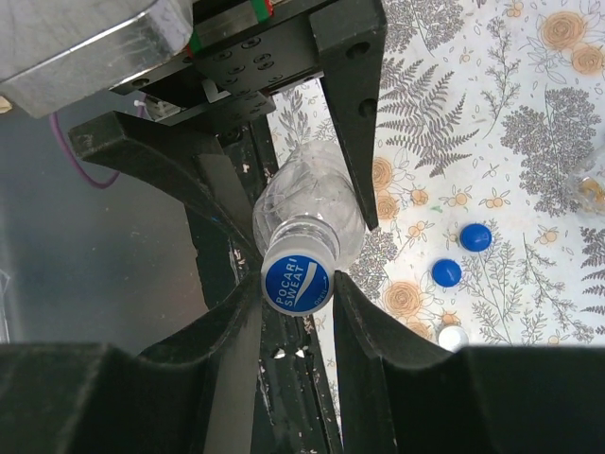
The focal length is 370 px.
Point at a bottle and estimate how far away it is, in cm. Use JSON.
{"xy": [309, 227], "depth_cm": 16.0}
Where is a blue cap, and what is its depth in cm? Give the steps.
Location: (475, 236)
Endpoints: (476, 223), (476, 252)
Apparent span = 252 - 223 = 29 px
Real span ≈ 3.0 cm
Distance = focal length · real span / apparent span = 370 · 3.0 / 29 = 38.3 cm
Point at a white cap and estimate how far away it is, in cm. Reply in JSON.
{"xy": [452, 338], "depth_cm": 39.9}
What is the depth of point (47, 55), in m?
0.067
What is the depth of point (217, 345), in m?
0.077
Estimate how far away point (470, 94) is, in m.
0.405
